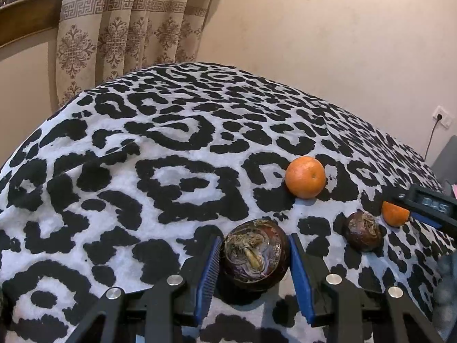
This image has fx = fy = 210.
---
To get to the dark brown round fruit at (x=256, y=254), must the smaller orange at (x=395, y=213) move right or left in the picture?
left

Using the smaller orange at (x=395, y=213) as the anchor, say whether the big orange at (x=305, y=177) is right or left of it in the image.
left

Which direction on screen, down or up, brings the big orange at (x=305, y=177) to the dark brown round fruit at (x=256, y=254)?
down

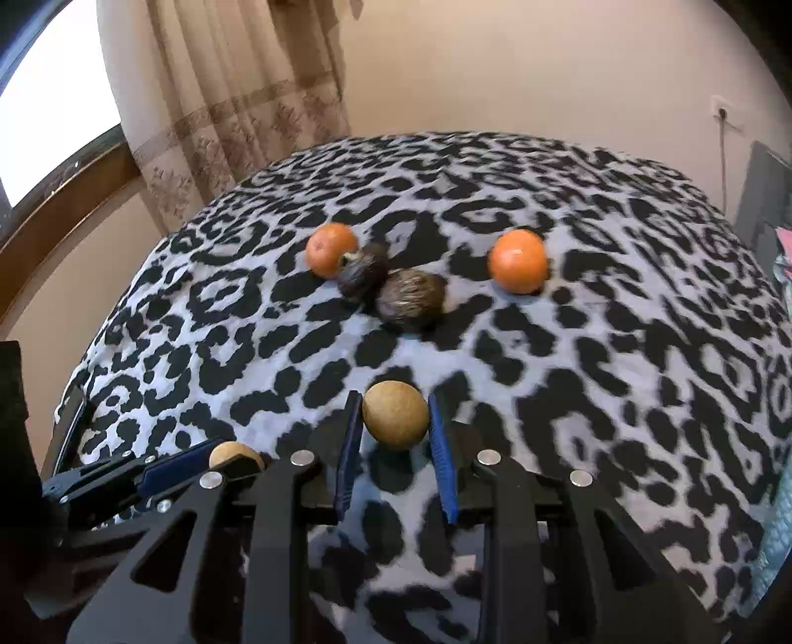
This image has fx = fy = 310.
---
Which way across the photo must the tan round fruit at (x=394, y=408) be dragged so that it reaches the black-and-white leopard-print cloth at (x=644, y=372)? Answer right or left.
right

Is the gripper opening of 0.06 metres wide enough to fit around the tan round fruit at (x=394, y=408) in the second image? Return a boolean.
True

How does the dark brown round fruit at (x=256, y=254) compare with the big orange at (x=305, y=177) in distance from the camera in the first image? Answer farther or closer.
closer

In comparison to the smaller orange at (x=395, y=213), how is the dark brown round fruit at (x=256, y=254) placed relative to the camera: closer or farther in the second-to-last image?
closer

